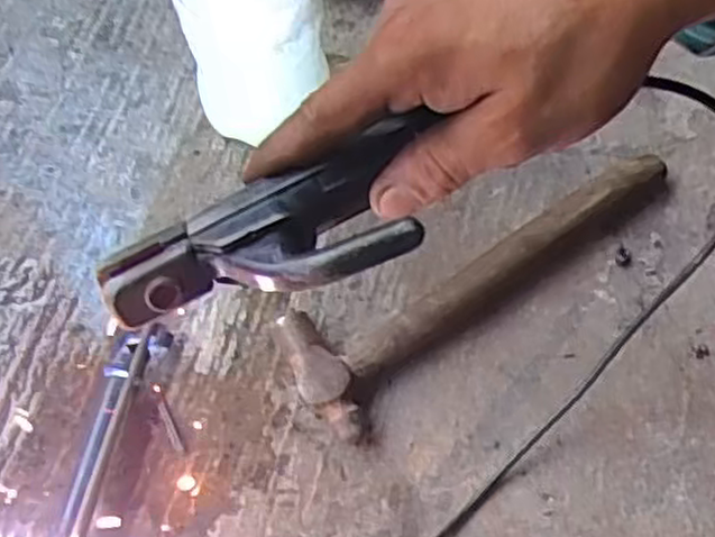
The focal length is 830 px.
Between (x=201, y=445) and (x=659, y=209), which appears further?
(x=659, y=209)

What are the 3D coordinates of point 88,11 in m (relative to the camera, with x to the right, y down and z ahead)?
(-0.219, -0.208, 0.667)

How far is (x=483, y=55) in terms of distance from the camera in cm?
27.4

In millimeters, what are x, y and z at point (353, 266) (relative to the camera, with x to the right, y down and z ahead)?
(-2, -1, 292)

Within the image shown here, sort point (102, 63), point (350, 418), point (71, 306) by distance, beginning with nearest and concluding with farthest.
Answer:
point (350, 418)
point (71, 306)
point (102, 63)

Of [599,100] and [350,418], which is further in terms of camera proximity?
[350,418]

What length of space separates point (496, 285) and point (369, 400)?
11.4cm

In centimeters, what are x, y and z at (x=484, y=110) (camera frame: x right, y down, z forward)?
(4.3, -5.3, 28.5)

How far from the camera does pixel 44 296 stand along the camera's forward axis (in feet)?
1.82

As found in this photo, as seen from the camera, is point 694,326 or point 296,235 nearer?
point 296,235

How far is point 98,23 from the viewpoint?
66.0 cm

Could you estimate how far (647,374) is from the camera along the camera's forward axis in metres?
0.53

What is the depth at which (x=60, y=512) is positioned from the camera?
501mm

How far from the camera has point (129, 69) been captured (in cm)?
64.1

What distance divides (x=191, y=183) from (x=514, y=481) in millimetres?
301

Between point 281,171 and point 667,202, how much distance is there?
1.189 feet

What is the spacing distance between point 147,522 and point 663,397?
0.33 metres

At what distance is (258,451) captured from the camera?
0.52 metres

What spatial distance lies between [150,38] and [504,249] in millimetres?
326

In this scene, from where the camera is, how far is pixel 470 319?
551 mm

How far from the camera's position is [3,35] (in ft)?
2.14

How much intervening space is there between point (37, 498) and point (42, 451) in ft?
0.10

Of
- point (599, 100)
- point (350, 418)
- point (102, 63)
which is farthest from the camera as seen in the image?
point (102, 63)
